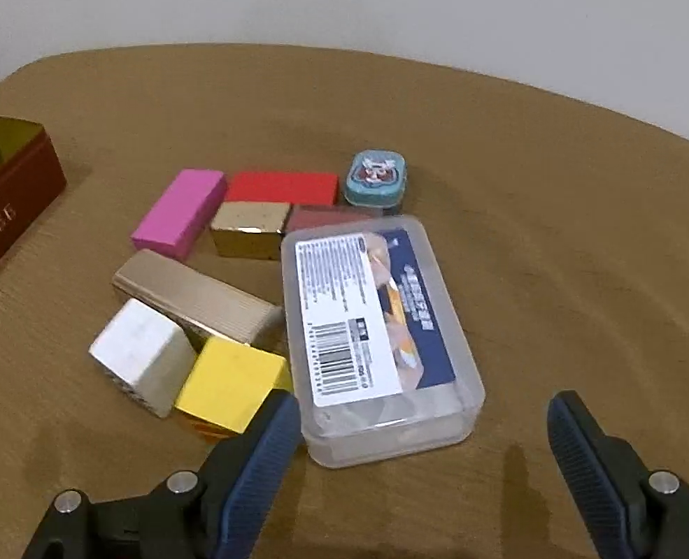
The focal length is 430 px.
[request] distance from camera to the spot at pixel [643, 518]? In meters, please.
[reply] 0.054 meters
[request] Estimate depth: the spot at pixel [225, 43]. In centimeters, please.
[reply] 42.2 centimeters
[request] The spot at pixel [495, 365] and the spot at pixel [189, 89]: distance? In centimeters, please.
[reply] 34.6 centimeters
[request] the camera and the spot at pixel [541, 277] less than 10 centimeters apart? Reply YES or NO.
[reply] NO
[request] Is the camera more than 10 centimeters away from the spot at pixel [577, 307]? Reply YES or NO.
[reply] YES
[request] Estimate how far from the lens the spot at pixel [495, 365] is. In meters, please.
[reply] 0.160 meters
